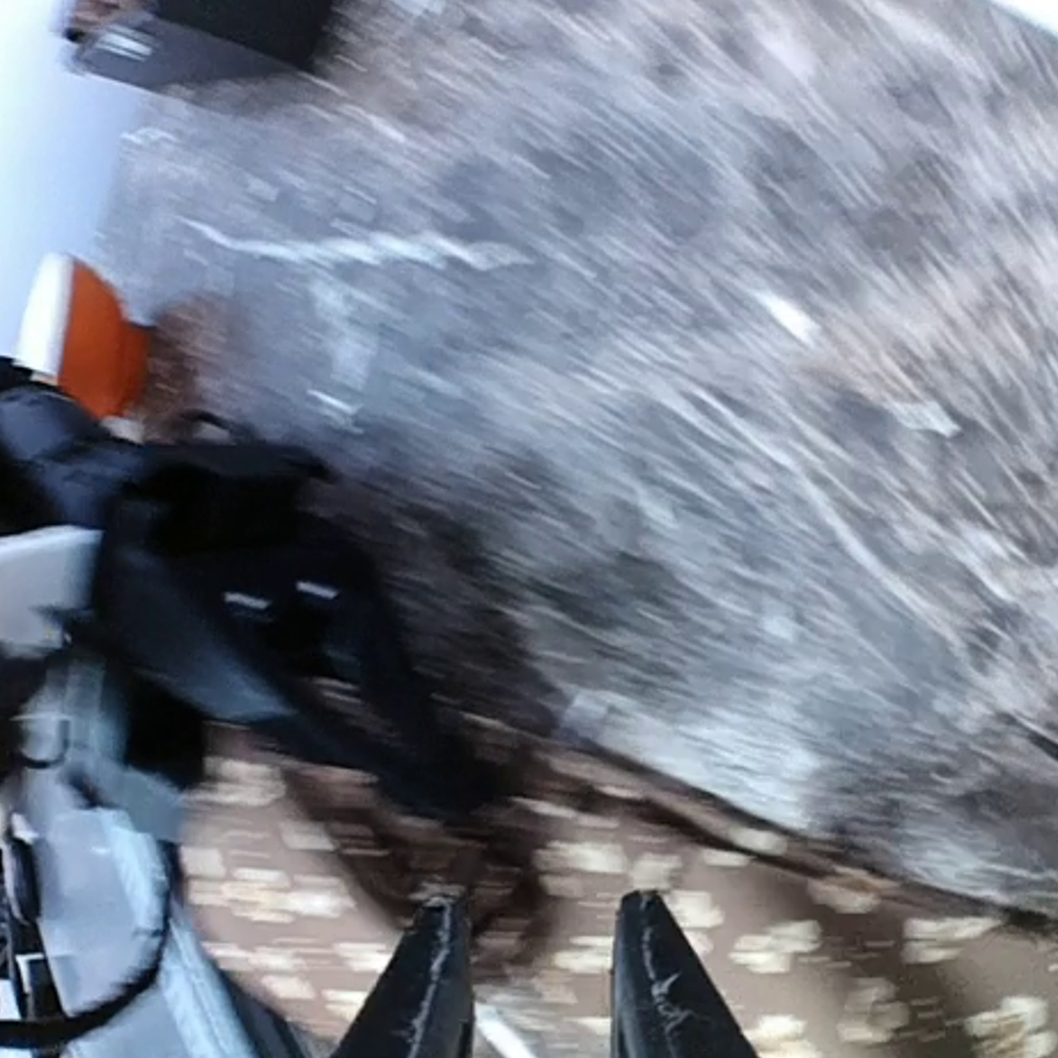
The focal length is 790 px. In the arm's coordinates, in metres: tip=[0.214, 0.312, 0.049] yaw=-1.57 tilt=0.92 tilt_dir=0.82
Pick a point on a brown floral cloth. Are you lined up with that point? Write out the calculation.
Brown floral cloth: at (852, 976)
Going straight down, the gripper lands at: (698, 865)
Error right in the image ~ 0.028 m
Error up in the image ~ -0.015 m
Image right, in the arm's axes = (cos(yaw), sin(yaw)) = (cos(-1.57), sin(-1.57)) = (0.001, -1.000)
Image up, in the arm's axes = (-sin(yaw), cos(yaw)) = (1.000, 0.001)
Move = error right * image right + error up * image up = 0.028 * (0.001, -1.000) + (-0.015) * (1.000, 0.001) = (-0.015, -0.028) m
New position = tip + move = (0.214, 0.312) + (-0.015, -0.028) = (0.199, 0.284) m
Length of the move = sqrt((-0.015)**2 + (-0.028)**2) = 0.032 m
Lined up (within 0.02 m)? 0.032 >= 0.02, so no
